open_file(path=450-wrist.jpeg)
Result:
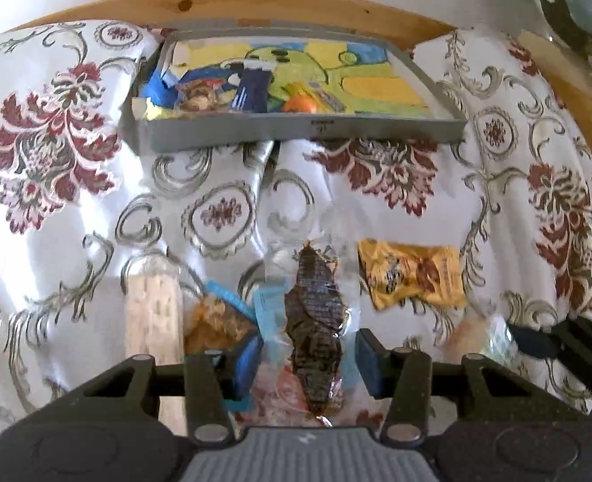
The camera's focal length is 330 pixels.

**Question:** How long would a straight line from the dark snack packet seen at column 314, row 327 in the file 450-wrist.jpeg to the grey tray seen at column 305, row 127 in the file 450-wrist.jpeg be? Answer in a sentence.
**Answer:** Between the dark snack packet seen at column 314, row 327 in the file 450-wrist.jpeg and the grey tray seen at column 305, row 127 in the file 450-wrist.jpeg, the distance is 22.2 centimetres.

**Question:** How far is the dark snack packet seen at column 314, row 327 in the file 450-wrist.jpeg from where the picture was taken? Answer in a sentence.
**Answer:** The dark snack packet seen at column 314, row 327 in the file 450-wrist.jpeg is at a depth of 14.1 centimetres.

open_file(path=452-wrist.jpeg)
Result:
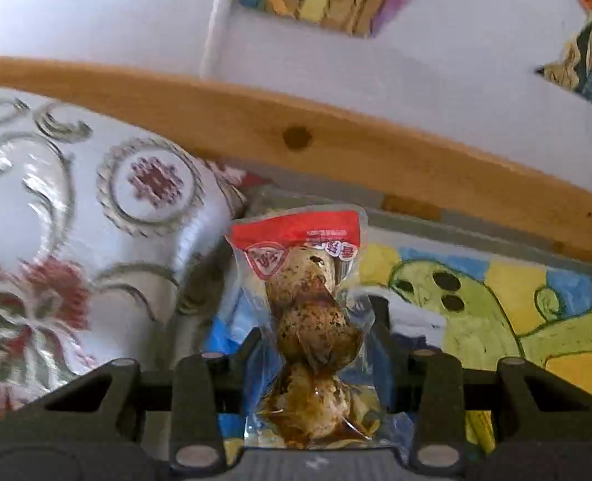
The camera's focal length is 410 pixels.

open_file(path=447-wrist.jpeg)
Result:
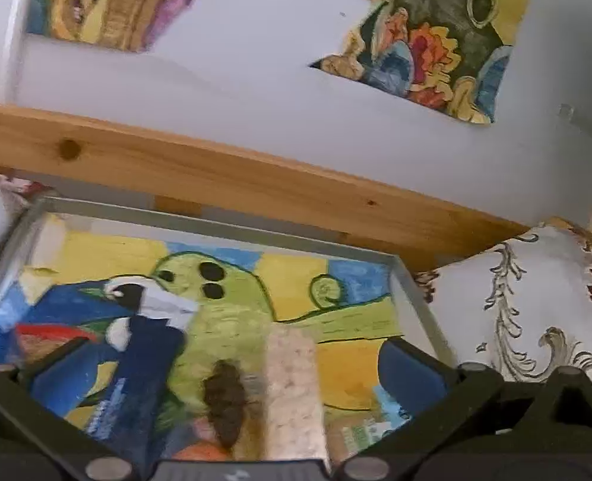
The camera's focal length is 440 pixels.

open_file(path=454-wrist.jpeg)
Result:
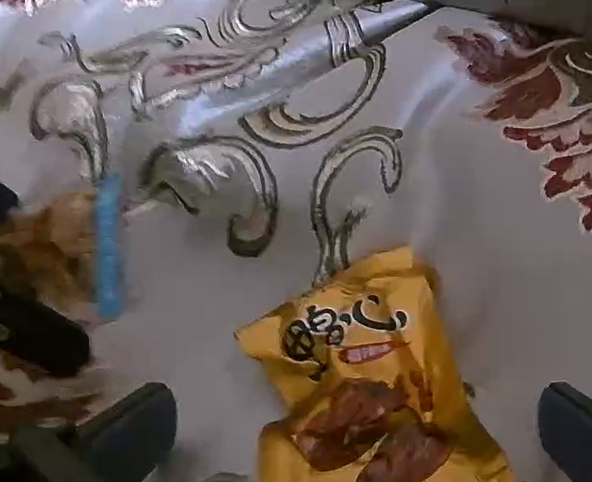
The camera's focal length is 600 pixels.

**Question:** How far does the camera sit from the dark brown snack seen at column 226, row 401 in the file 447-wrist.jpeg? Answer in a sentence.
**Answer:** Seen from the camera, the dark brown snack seen at column 226, row 401 in the file 447-wrist.jpeg lies at a depth of 25.8 centimetres.

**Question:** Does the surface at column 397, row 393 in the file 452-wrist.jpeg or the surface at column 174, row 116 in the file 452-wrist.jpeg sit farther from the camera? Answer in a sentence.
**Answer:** As for the surface at column 397, row 393 in the file 452-wrist.jpeg and the surface at column 174, row 116 in the file 452-wrist.jpeg, the farther away is the surface at column 174, row 116 in the file 452-wrist.jpeg.

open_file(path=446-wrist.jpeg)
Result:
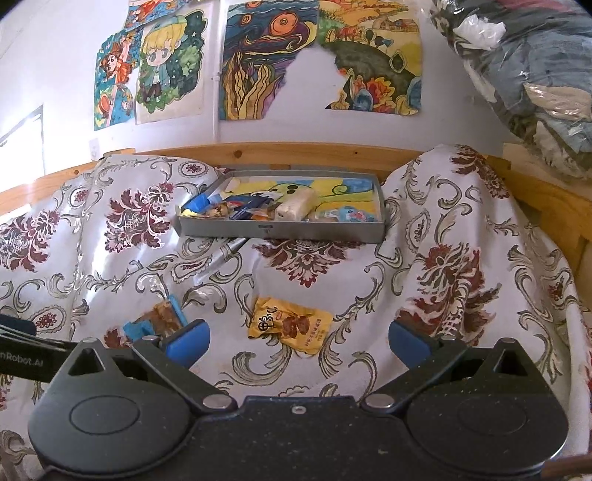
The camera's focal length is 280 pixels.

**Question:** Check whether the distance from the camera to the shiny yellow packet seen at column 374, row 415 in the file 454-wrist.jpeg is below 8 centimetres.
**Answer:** no

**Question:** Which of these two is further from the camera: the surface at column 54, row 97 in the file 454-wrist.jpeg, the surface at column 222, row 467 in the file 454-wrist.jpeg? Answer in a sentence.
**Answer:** Measured from the camera, the farther of the surface at column 54, row 97 in the file 454-wrist.jpeg and the surface at column 222, row 467 in the file 454-wrist.jpeg is the surface at column 54, row 97 in the file 454-wrist.jpeg.

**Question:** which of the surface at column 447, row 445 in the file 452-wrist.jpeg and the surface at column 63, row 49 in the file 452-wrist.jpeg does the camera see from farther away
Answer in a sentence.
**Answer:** From the camera's viewpoint, the farther of the surface at column 447, row 445 in the file 452-wrist.jpeg and the surface at column 63, row 49 in the file 452-wrist.jpeg is the surface at column 63, row 49 in the file 452-wrist.jpeg.

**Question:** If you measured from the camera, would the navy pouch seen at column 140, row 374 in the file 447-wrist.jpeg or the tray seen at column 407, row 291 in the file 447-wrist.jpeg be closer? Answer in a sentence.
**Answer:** Of the navy pouch seen at column 140, row 374 in the file 447-wrist.jpeg and the tray seen at column 407, row 291 in the file 447-wrist.jpeg, the one in front from the camera's view is the navy pouch.

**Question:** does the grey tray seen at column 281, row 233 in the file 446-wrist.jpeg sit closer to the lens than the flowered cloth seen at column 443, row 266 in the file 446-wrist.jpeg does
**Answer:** no

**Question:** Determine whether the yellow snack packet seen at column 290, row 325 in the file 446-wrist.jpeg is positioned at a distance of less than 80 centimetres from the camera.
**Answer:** yes

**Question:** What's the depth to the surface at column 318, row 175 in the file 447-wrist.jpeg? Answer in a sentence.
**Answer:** The surface at column 318, row 175 in the file 447-wrist.jpeg lies at roughly 40.7 centimetres from the camera.

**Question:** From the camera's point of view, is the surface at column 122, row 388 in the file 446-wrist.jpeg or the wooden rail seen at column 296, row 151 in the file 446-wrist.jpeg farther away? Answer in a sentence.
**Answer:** Of the wooden rail seen at column 296, row 151 in the file 446-wrist.jpeg and the surface at column 122, row 388 in the file 446-wrist.jpeg, the one sitting further away is the wooden rail seen at column 296, row 151 in the file 446-wrist.jpeg.

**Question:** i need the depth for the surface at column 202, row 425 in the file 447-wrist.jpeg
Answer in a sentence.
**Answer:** The distance from the camera to the surface at column 202, row 425 in the file 447-wrist.jpeg comes out to 23.6 centimetres.

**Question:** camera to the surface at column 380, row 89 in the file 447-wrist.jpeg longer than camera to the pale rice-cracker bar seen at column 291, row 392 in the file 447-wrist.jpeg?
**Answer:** yes

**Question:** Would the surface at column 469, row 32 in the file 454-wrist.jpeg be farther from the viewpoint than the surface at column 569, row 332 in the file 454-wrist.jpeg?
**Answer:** yes

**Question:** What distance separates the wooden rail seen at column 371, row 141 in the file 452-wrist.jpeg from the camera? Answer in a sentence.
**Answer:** Along the camera's viewing axis, the wooden rail seen at column 371, row 141 in the file 452-wrist.jpeg is 30.9 centimetres out.

